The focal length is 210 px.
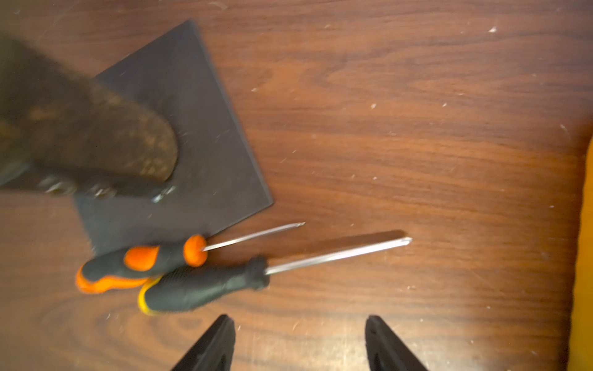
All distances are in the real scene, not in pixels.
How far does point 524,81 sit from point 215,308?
10.52 inches

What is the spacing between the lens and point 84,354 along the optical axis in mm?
165

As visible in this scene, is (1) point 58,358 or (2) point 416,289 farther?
(1) point 58,358

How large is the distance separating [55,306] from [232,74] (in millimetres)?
225

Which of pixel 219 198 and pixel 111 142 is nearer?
pixel 111 142

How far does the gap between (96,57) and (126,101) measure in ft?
0.314

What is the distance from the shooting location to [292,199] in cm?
15.3

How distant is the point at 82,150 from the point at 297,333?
159 mm

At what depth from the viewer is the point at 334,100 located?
153mm

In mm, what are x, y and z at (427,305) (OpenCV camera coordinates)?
(91, 69, 145)

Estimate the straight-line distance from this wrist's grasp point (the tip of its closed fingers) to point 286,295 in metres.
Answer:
0.059

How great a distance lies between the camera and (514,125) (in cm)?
14.3

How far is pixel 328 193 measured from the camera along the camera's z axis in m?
0.152

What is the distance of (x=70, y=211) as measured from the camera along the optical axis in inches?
6.55

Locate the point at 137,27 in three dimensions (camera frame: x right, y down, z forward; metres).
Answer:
(-0.126, -0.128, 0.165)

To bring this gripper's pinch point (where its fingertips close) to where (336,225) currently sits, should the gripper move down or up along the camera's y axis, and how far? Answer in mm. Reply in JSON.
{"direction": "up", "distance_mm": 33}

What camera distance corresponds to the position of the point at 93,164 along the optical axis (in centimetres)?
10.1

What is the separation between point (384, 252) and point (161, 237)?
0.165 m

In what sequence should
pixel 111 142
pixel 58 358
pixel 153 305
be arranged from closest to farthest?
pixel 111 142
pixel 153 305
pixel 58 358

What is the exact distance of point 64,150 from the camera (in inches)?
3.43

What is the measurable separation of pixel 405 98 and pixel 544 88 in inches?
3.63

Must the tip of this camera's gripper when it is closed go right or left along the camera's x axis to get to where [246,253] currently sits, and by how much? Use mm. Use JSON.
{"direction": "left", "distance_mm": 37}

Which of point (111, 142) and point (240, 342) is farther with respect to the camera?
point (240, 342)

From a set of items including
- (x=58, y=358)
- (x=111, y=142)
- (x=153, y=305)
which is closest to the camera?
(x=111, y=142)

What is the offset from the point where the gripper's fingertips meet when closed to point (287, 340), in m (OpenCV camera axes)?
(-0.007, 0.045, 0.056)

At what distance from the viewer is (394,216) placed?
0.148m

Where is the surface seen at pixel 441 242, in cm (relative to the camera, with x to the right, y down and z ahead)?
(10.1, 2.8, 14.5)
